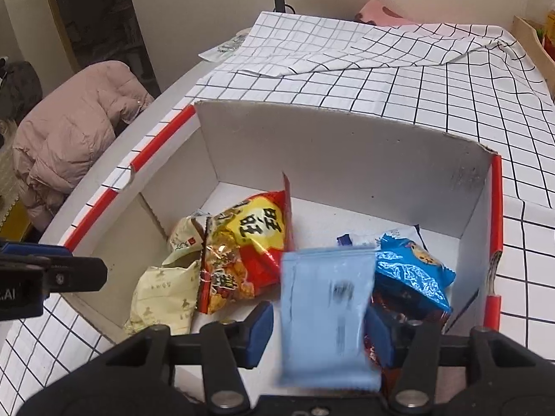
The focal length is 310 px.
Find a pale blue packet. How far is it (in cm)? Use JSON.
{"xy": [326, 286], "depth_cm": 14.8}
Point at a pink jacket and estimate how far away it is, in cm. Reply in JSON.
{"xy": [67, 131], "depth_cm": 65.9}
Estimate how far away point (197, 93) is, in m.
0.501
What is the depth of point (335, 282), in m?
0.148
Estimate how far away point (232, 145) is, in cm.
29.8
